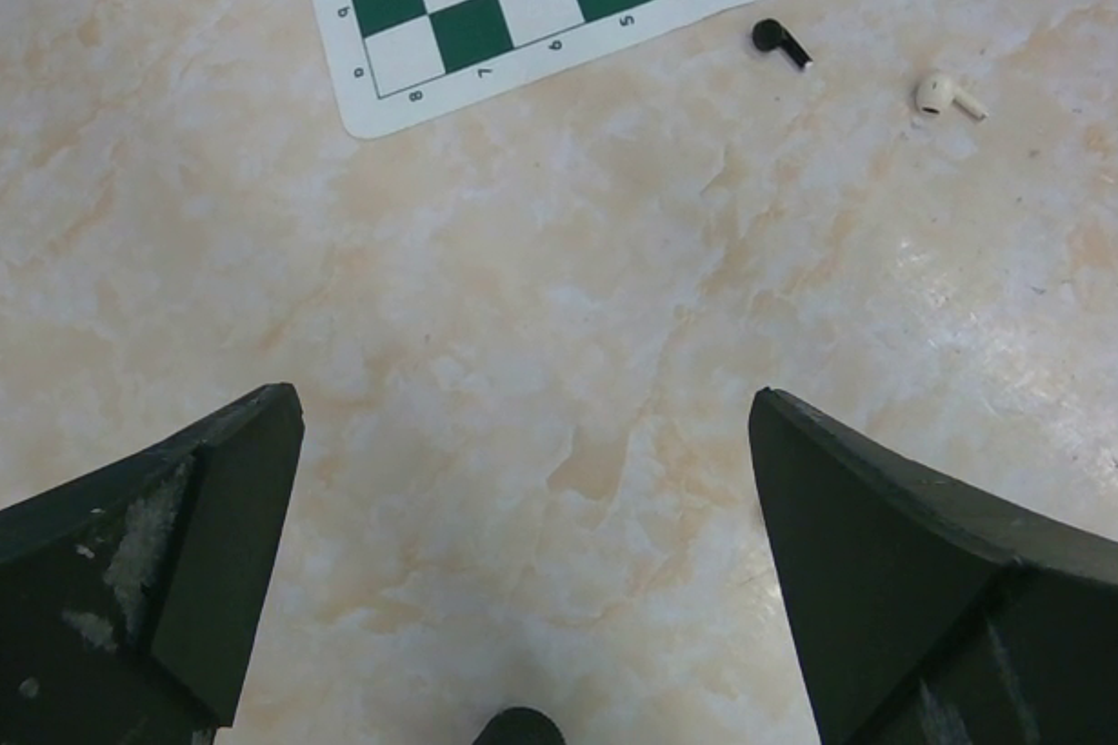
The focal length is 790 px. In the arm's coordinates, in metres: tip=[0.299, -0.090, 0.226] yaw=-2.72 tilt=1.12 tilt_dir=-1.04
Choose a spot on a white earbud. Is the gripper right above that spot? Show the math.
White earbud: at (946, 95)
Spot straight below the gripper: (617, 463)
Error right in the picture ≈ 0.149 m
Error up in the picture ≈ 0.157 m
Picture right, in the arm's axes = (cos(yaw), sin(yaw)) = (cos(-2.72), sin(-2.72)) = (-0.912, -0.409)
Picture up, in the arm's axes = (-sin(yaw), cos(yaw)) = (0.409, -0.912)
Move = error right * picture right + error up * picture up = 0.149 * (-0.912, -0.409) + 0.157 * (0.409, -0.912) = (-0.072, -0.204) m
Target = tip + move = (0.299, -0.090) + (-0.072, -0.204) = (0.227, -0.294) m
Distance to move = sqrt((-0.072)^2 + (-0.204)^2) = 0.216 m
Lined up (within 0.02 m)? 0.216 >= 0.02, so no
